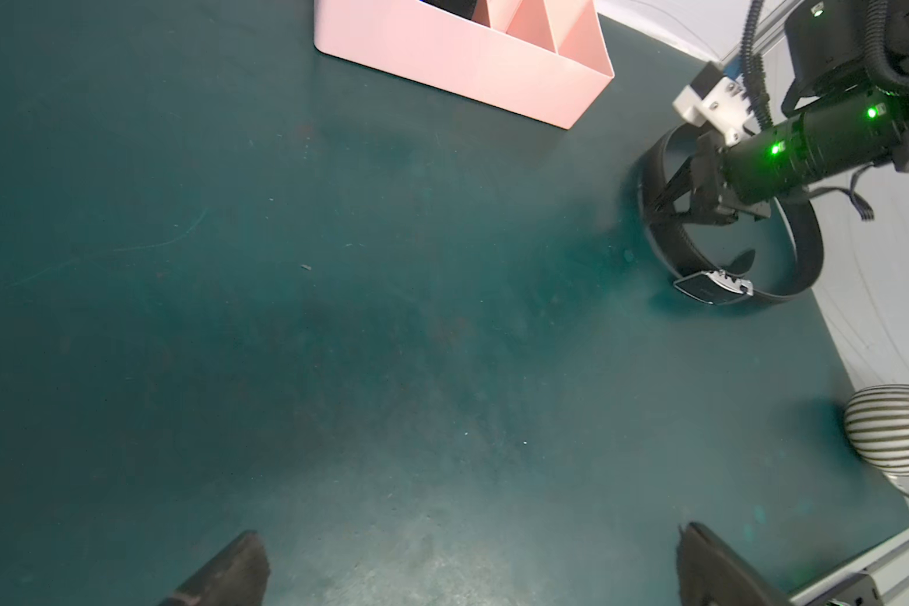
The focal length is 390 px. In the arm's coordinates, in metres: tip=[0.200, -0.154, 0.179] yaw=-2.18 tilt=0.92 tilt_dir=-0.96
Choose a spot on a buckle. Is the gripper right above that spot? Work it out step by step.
Buckle: at (712, 287)
Going straight down, the gripper lands at: (342, 531)
Error right in the image ~ 0.367 m
Error up in the image ~ 0.219 m
Image right, in the arm's axes = (cos(yaw), sin(yaw)) = (cos(-2.18), sin(-2.18)) = (-0.572, -0.820)
Image up, in the arm's axes = (-sin(yaw), cos(yaw)) = (0.820, -0.572)
Move = error right * image right + error up * image up = 0.367 * (-0.572, -0.820) + 0.219 * (0.820, -0.572) = (-0.030, -0.426) m
Goal = tip + move = (0.200, -0.154) + (-0.030, -0.426) = (0.170, -0.580) m
Length of the move = sqrt((-0.030)**2 + (-0.426)**2) = 0.427 m
Lined up (within 0.02 m)? 0.427 >= 0.02, so no
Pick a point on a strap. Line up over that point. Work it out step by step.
Strap: at (673, 246)
Going straight down, the gripper lands at: (342, 531)
Error right in the image ~ 0.331 m
Error up in the image ~ 0.266 m
Image right, in the arm's axes = (cos(yaw), sin(yaw)) = (cos(-2.18), sin(-2.18)) = (-0.572, -0.820)
Image up, in the arm's axes = (-sin(yaw), cos(yaw)) = (0.820, -0.572)
Move = error right * image right + error up * image up = 0.331 * (-0.572, -0.820) + 0.266 * (0.820, -0.572) = (0.029, -0.424) m
Goal = tip + move = (0.200, -0.154) + (0.029, -0.424) = (0.229, -0.578) m
Length of the move = sqrt(0.029**2 + (-0.424)**2) = 0.425 m
Lined up before the move (within 0.02 m)? 0.425 >= 0.02, so no
